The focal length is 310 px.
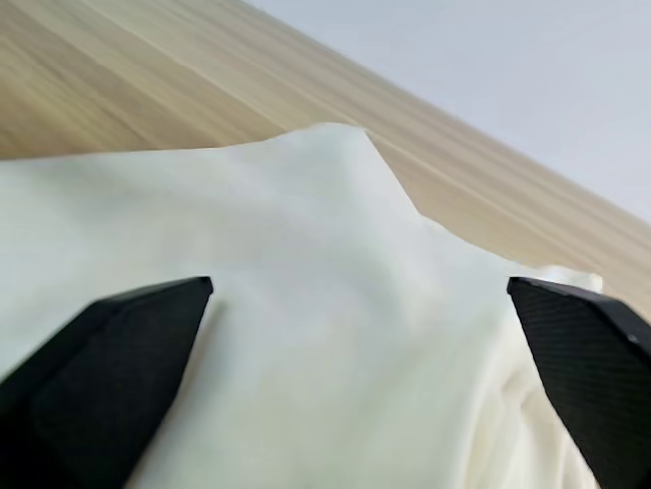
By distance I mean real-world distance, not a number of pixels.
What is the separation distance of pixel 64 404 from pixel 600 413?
9.8 centimetres

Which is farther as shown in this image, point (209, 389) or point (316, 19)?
point (316, 19)

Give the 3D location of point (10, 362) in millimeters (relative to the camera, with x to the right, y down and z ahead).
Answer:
(-97, 30, 92)

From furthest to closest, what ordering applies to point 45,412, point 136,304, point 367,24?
point 367,24, point 136,304, point 45,412

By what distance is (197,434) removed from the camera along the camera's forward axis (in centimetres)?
9.1

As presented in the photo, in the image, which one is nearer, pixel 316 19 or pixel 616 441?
pixel 616 441

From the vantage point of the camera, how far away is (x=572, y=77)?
349mm

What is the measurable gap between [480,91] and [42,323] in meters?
0.47

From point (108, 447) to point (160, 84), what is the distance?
0.24 meters

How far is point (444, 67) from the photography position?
0.39 metres

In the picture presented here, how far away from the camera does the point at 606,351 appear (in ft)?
0.20

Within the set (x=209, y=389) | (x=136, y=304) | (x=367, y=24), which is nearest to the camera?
(x=136, y=304)

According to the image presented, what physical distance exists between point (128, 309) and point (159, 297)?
0.034 feet

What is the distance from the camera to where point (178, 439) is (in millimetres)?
81

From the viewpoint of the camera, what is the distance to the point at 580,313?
67 mm

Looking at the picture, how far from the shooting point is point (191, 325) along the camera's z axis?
90mm

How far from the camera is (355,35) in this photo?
39.7 centimetres

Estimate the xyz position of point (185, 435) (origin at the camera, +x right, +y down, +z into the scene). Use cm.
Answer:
(-3.9, 4.7, 8.3)

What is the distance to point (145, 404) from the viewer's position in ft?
0.23

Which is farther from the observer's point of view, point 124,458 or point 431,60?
point 431,60

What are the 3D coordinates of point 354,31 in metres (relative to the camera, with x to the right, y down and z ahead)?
(0.031, -0.295, 0.395)

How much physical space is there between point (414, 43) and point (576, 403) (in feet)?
1.44

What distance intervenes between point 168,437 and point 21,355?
56 millimetres
